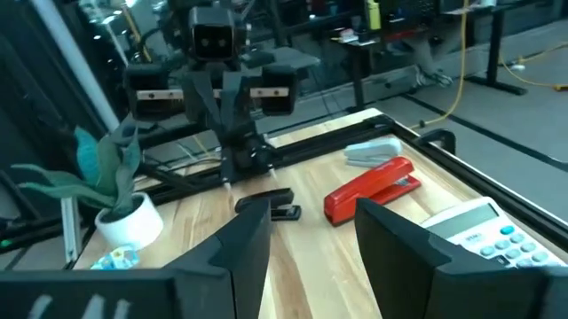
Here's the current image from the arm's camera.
If the calculator seen at 474,225 is going to bump into the red stapler seen at 385,182 by moving sideways, it has to move which way in the picture, left or right?
Answer:
left
Using only one horizontal arrow key, which one, right or left, walks a crosshair from the calculator seen at 474,225 onto the red stapler seen at 385,182?
Answer:
left
